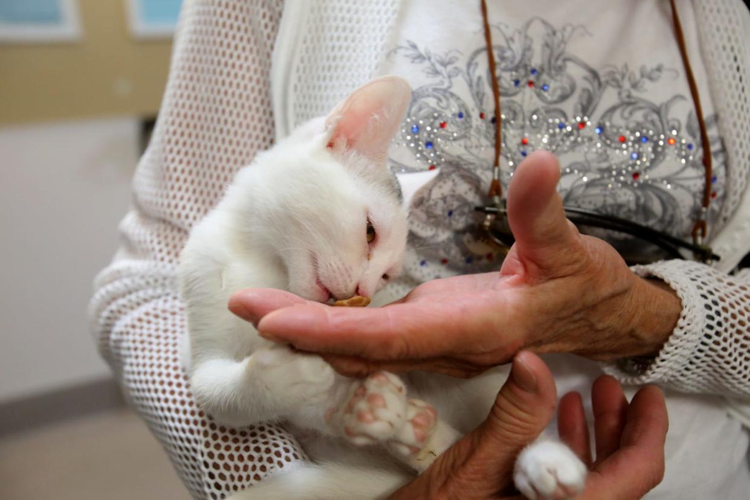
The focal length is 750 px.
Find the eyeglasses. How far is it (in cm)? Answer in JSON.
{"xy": [600, 222], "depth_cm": 36.7}
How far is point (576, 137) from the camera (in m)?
0.387
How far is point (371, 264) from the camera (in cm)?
33.4
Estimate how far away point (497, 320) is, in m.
0.282
